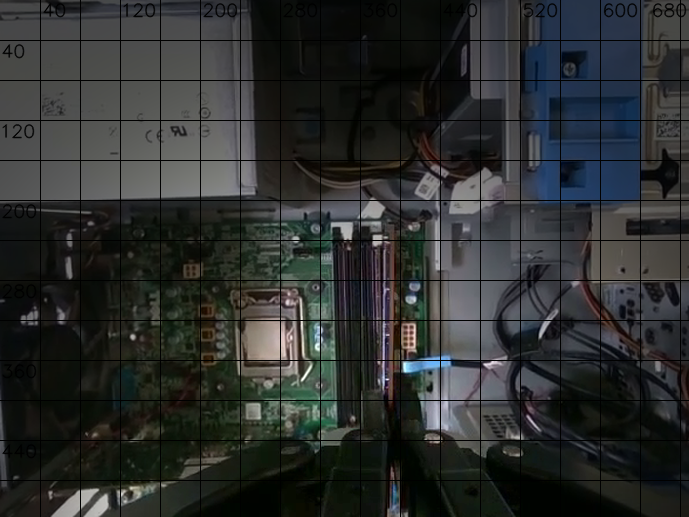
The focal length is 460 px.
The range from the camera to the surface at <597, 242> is 195 millimetres.
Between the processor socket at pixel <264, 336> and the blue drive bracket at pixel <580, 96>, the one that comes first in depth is the blue drive bracket.
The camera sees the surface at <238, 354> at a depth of 345 millimetres.
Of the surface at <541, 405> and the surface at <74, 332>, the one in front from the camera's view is the surface at <74, 332>.
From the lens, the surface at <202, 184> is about 199 millimetres away.
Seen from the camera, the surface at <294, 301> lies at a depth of 346 millimetres.
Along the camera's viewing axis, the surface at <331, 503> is 83 millimetres out.
